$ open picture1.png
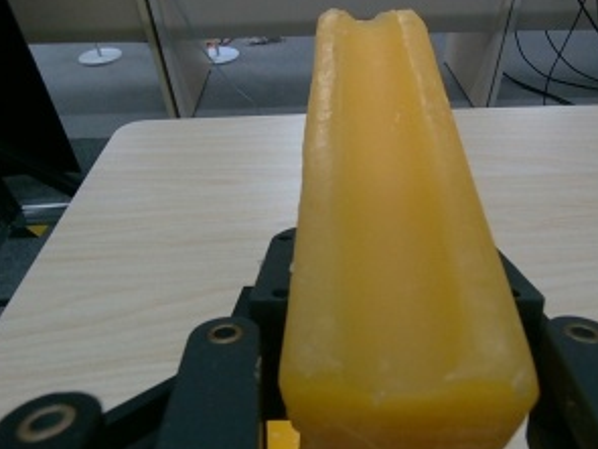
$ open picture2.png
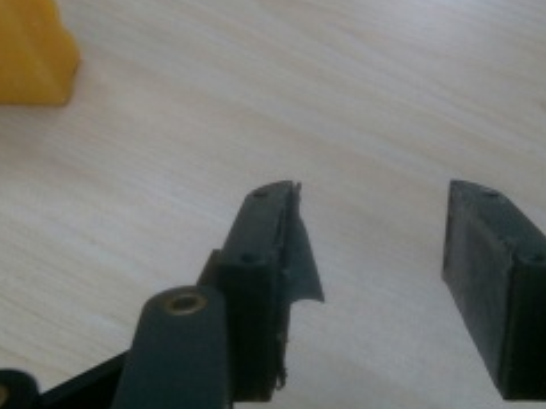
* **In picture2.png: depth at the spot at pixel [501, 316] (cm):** 7.4
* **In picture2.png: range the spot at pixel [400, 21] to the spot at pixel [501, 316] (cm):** 18.8
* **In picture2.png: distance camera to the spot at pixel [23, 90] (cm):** 20.4
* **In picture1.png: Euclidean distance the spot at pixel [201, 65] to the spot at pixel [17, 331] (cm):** 169.5
